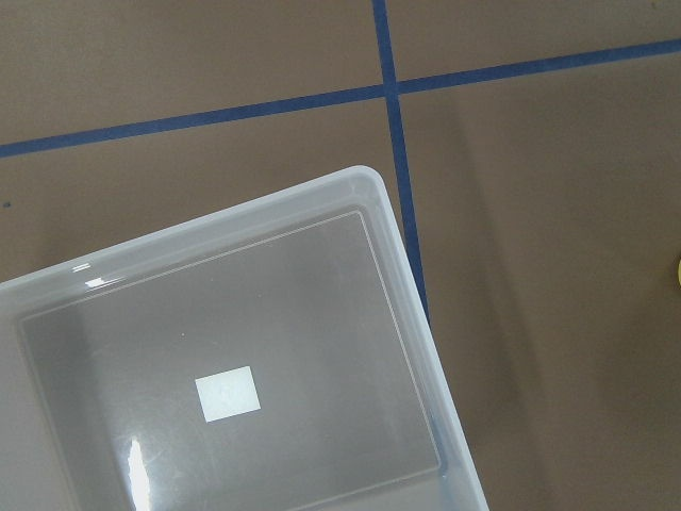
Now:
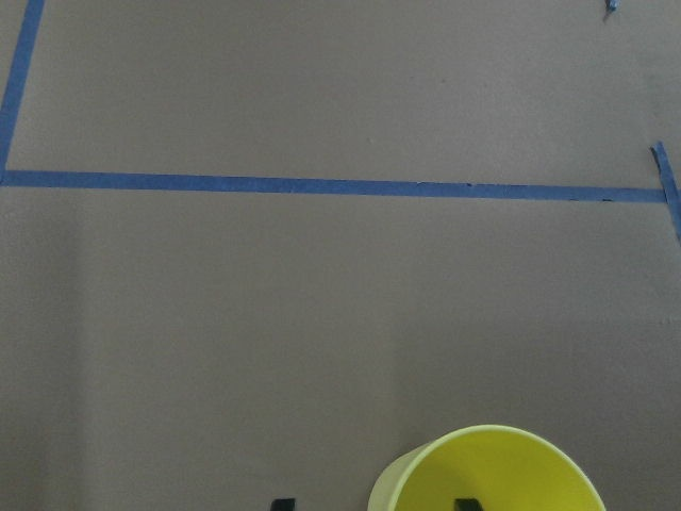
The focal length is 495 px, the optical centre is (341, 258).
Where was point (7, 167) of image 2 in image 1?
[397, 79]
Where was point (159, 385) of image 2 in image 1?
[534, 212]
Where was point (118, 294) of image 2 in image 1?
[495, 157]
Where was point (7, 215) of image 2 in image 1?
[409, 114]
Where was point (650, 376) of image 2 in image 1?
out of view
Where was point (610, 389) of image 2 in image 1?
out of view
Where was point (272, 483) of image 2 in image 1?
[614, 261]
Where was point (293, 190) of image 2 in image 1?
[600, 59]
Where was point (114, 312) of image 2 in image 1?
[495, 170]
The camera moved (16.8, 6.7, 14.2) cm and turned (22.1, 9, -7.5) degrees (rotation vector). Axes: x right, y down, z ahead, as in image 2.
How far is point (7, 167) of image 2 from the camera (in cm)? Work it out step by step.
Match in image 1: (397, 79)
Lens distortion: small
Without the rotation = (397, 79) rotated by (-22.1, -9, 7.5) degrees = (327, 281)
Shift in x = 327 − 7 = 320 px
Pixels from centre = 327 − 341 = -14 px
Depth = (focal length × move right − pixels from centre × move ahead) ÷ shift = (495 × 16.8 − (-14) × 14.2) ÷ 320 = (8316 − (-198.8)) ÷ 320 = 8514.8 ÷ 320 = 26.6 cm
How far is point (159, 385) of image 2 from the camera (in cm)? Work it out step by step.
Match in image 1: (534, 212)
Lens distortion: small
Without the rotation = (534, 212) rotated by (-22.1, -9, 7.5) degrees = (447, 426)
Shift in x = 447 − 159 = 288 px
Pixels from centre = 447 − 341 = 106 px
Depth = (focal length × move right − pixels from centre × move ahead) ÷ shift = (495 × 16.8 − 106 × 14.2) ÷ 288 = (8316 − 1505.2) ÷ 288 = 6810.8 ÷ 288 = 23.6 cm
